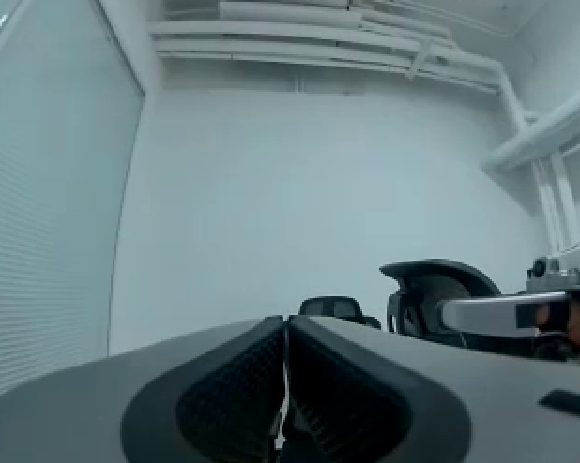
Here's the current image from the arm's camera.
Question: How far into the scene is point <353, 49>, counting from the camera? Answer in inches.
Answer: 71.5 inches

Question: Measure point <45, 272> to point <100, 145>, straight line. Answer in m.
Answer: 0.682 meters

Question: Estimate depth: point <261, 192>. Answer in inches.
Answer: 73.2 inches

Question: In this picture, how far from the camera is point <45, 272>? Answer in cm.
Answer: 89.0 centimeters

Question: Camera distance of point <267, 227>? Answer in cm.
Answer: 181.4 centimeters

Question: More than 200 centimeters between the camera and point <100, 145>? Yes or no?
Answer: no

